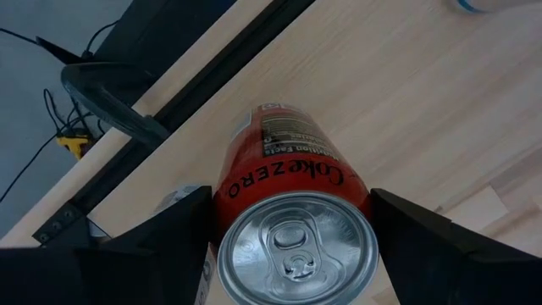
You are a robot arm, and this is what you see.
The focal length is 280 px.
Is 1.5 centimetres more than the distance from the fingertips to the red Coke Zero can @ (291, 221)?
nope
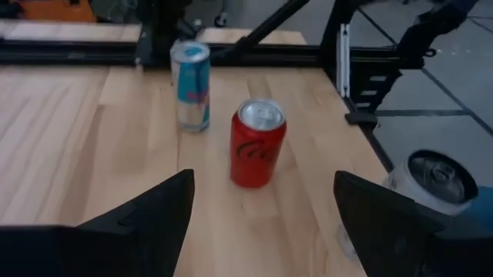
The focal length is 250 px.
Is 7.4 centimetres more than the distance from the fingertips to the red can @ (258, 142)?
nope
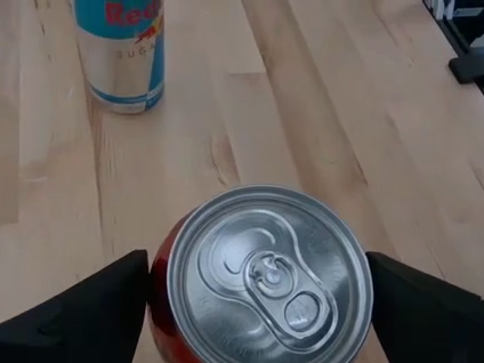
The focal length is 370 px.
Is 30 centimetres more than the distance from the fingertips to the blue can @ (121, 51)?
yep
